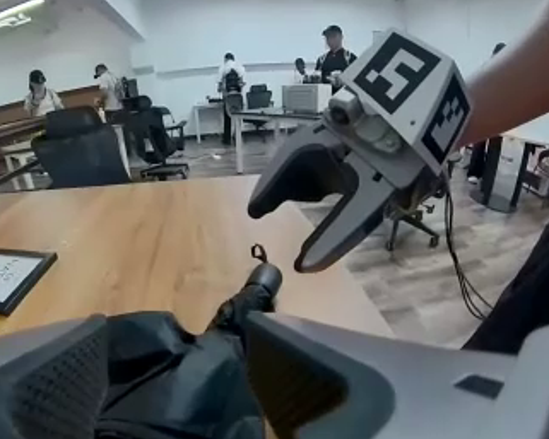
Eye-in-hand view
So how far away from us is the spot at pixel (x=153, y=50) in this picture?

371.6 centimetres.

The spot at pixel (x=409, y=123) or the spot at pixel (x=380, y=168): which one is farther away from the camera?

The spot at pixel (x=380, y=168).

Range to the spot at pixel (x=100, y=58)?

335.9 centimetres.

Compared with the spot at pixel (x=122, y=219), is the spot at pixel (x=212, y=292) closer to the camera? (Y/N)

Y.

